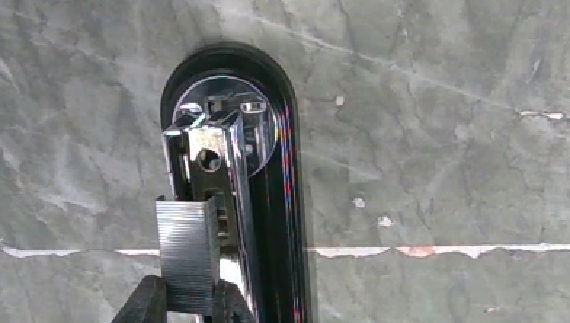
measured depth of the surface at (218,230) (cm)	15
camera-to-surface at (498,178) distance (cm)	17
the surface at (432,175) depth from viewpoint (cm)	17
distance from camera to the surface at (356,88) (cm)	17
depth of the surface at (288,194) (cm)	17
